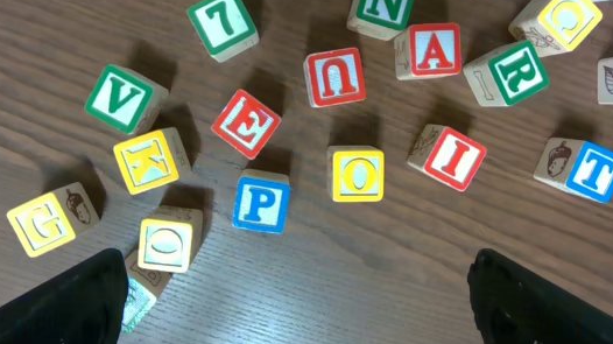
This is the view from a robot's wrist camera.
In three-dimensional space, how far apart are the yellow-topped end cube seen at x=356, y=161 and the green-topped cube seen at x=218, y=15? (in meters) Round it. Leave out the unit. 0.11
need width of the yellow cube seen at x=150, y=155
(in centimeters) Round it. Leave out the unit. 4
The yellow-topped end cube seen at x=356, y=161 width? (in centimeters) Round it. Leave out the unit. 3
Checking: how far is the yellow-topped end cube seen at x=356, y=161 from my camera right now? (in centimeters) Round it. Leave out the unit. 22
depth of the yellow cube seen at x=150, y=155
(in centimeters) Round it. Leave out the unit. 21
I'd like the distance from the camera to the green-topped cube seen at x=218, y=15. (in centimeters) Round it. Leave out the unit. 21
